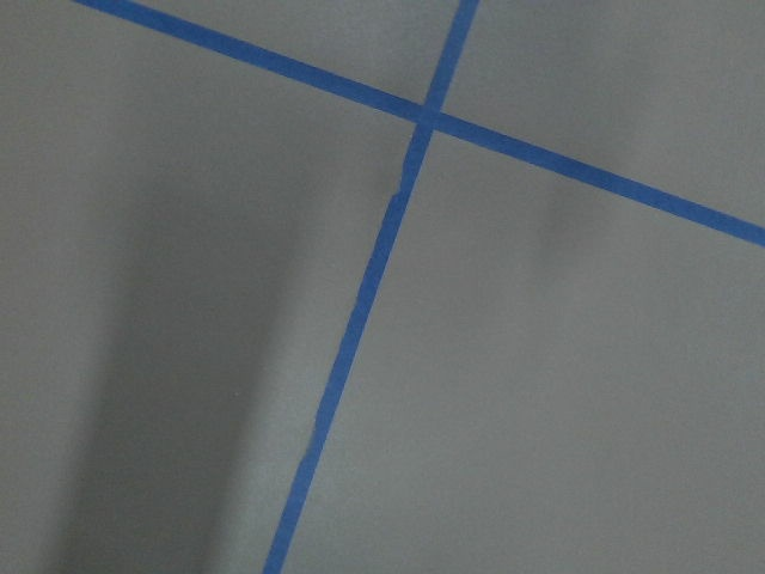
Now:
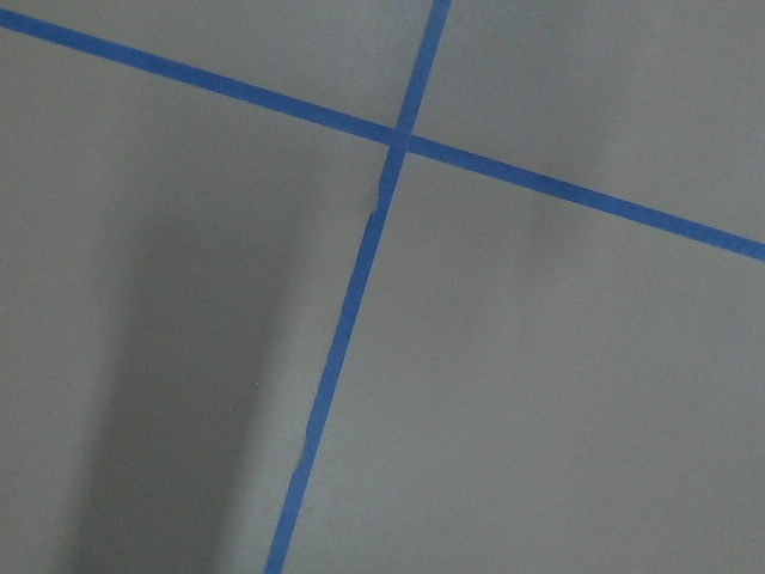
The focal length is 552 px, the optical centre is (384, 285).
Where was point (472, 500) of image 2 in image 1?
[484, 497]
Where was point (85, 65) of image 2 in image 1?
[93, 21]
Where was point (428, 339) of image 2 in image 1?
[447, 329]
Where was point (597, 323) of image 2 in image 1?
[623, 320]
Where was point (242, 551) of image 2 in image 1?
[244, 540]
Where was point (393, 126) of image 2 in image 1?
[422, 102]
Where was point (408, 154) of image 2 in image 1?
[435, 133]
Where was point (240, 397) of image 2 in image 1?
[248, 382]
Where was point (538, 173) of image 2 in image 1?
[571, 160]
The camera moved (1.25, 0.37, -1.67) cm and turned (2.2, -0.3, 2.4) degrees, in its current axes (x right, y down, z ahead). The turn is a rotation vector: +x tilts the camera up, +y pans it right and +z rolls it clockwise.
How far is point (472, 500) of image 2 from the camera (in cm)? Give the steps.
Same point in image 1: (484, 497)
Lens distortion: small
With the camera's turn undone = (484, 497) rotated by (-2.2, 0.3, -2.4) degrees = (498, 517)
Parallax in x = 498 − 472 = 26 px
Pixels from centre = 498 − 384 = 114 px
Depth = (focal length × move right − pixels from centre × move ahead) ÷ parallax = (552 × 1.25 − 114 × (-1.67)) ÷ 26 = (690 − (-190.38)) ÷ 26 = 880.38 ÷ 26 = 33.9 cm
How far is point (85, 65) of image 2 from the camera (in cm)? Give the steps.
Same point in image 1: (93, 21)
Lens distortion: small
With the camera's turn undone = (93, 21) rotated by (-2.2, 0.3, -2.4) degrees = (91, 59)
Parallax in x = 91 − 85 = 6 px, too small to triangulate
Depth ≈ 31.1 cm
